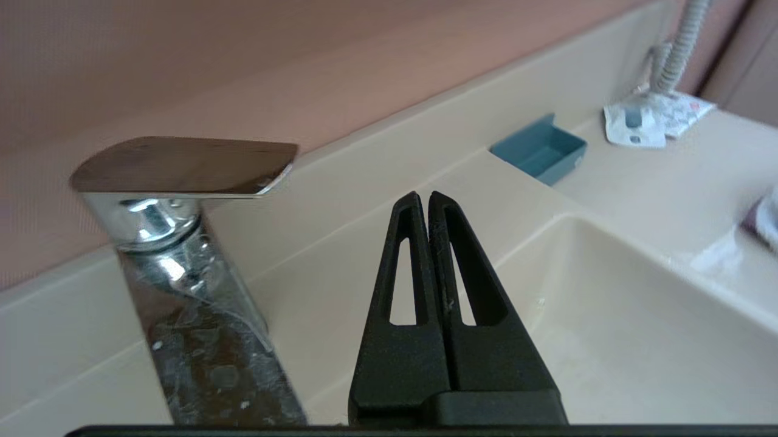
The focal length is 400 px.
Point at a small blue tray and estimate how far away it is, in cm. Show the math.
Pixel: (544, 150)
Endpoints: (519, 130), (568, 172)
Size in pixels = √((568 − 519)² + (172 − 130)²) = 65 px
Actual size ≈ 7.4 cm
Distance from the camera = focal length × actual size / size in pixels = 400 × 7.4 / 65 = 45.5 cm
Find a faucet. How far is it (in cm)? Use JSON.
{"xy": [144, 182], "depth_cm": 15.9}
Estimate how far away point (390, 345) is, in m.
0.077
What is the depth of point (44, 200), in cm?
23.7
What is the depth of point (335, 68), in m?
0.305
